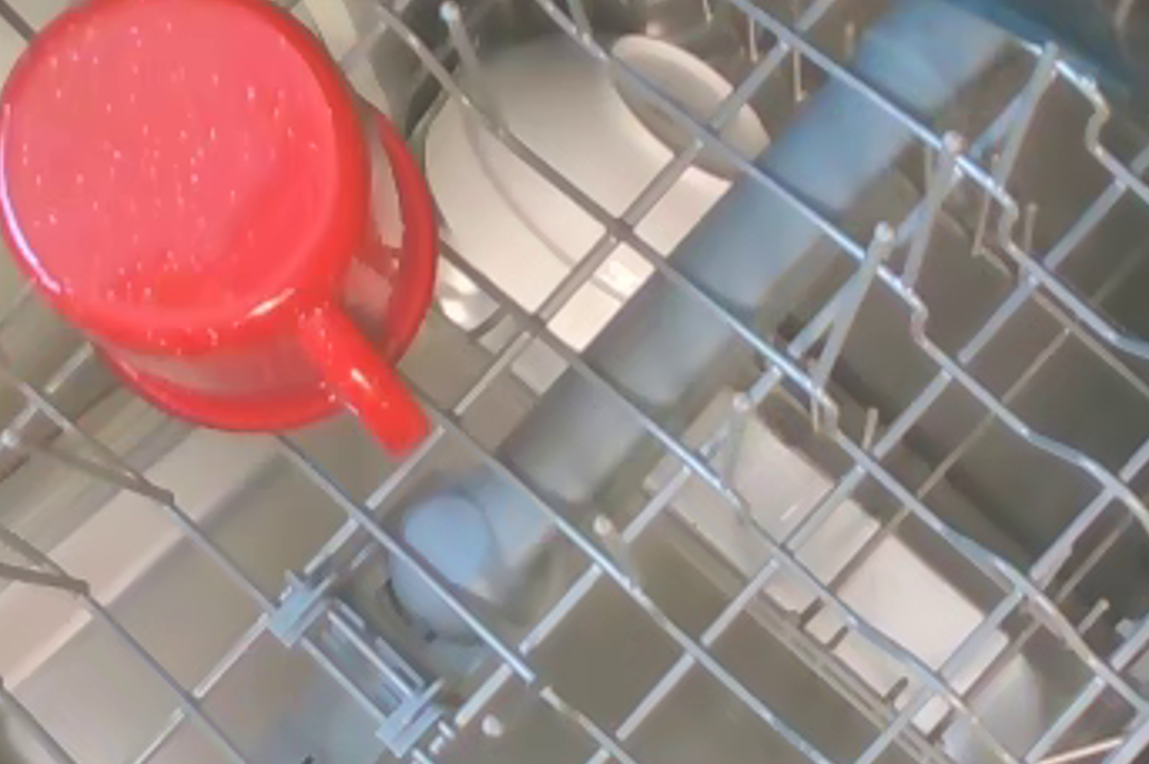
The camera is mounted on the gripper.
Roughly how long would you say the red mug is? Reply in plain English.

11 centimeters end to end.

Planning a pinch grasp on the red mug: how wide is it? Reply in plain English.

Close to 8 centimeters.

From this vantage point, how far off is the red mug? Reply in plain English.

42 centimeters from the camera.

